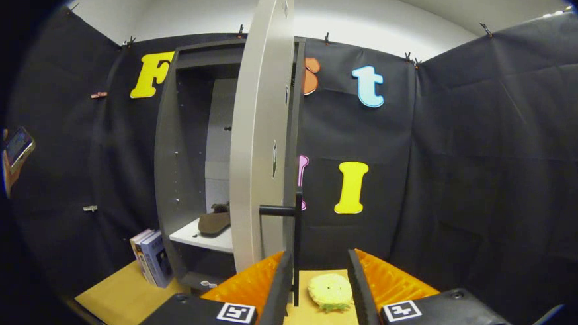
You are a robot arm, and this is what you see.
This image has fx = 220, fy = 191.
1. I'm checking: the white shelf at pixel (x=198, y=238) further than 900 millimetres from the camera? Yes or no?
No.
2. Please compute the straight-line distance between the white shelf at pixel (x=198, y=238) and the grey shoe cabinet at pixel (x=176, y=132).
364 millimetres.
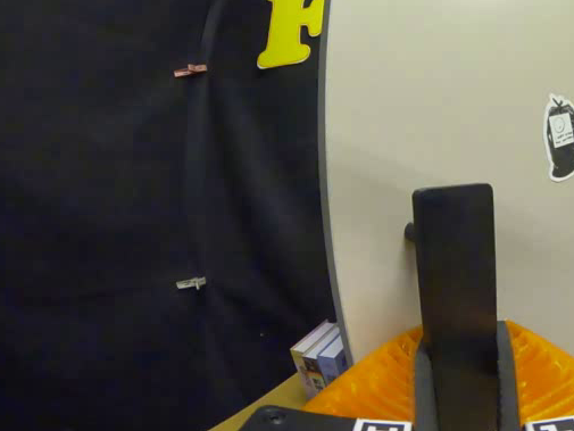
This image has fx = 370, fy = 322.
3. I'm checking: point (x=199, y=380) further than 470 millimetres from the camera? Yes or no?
Yes.
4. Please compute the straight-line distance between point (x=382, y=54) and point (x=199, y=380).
1156 millimetres.
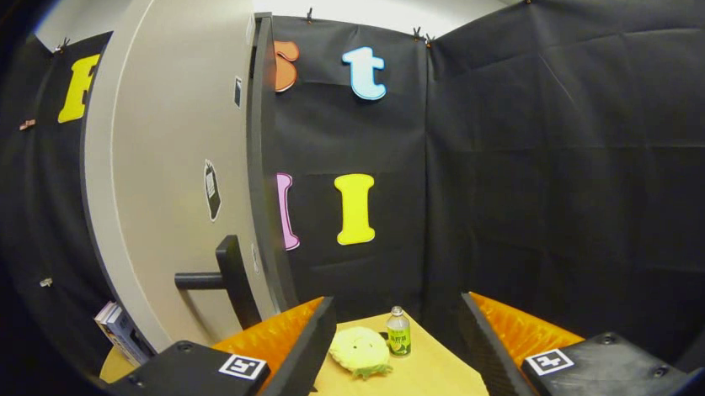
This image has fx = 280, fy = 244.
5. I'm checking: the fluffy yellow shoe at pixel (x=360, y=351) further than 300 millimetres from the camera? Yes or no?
Yes.
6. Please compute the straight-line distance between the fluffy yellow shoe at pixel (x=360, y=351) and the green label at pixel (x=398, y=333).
129 millimetres.
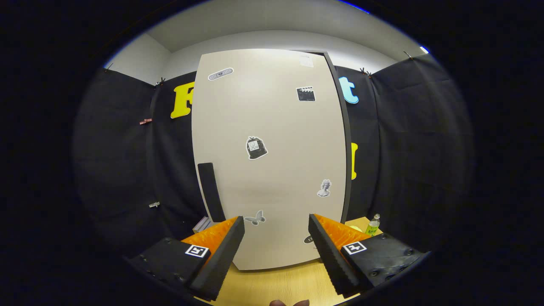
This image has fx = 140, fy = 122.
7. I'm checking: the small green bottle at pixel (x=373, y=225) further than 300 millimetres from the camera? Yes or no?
Yes.
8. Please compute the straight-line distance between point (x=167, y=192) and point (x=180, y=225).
310 millimetres.
